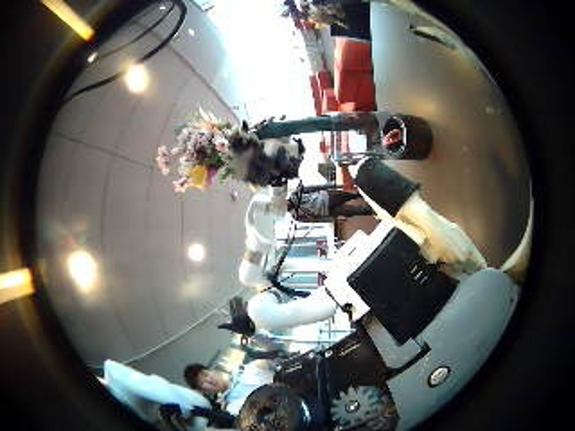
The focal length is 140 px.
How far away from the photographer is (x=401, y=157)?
239 millimetres

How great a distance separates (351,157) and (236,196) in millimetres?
3256

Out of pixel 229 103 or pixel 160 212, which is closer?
pixel 160 212

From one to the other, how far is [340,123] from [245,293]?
11.852ft

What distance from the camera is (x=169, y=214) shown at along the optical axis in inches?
59.62

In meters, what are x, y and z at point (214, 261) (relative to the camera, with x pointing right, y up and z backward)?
(-1.247, -0.894, -2.243)

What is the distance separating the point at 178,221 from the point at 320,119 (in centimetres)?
213.2

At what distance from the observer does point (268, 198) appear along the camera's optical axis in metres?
0.532

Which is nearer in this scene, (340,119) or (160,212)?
(340,119)

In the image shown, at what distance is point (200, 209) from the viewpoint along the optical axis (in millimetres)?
2095

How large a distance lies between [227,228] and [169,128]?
84.76 inches

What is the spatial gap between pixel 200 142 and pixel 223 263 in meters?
2.678

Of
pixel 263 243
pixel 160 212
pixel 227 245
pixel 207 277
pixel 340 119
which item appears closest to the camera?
pixel 340 119

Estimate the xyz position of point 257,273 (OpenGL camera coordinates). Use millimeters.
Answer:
(-91, -222, -461)

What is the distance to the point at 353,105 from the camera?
4.325ft

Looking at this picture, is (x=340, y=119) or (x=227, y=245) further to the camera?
(x=227, y=245)

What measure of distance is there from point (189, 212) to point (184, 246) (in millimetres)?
532

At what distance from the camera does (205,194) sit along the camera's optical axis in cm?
224.5

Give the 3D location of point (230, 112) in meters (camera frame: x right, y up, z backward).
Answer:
(-1.536, 2.957, -3.276)

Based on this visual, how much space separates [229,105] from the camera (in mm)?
3227

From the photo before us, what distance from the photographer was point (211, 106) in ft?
7.862

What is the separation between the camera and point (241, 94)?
11.720 ft

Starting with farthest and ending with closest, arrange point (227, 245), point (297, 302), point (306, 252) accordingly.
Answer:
point (306, 252) > point (227, 245) > point (297, 302)
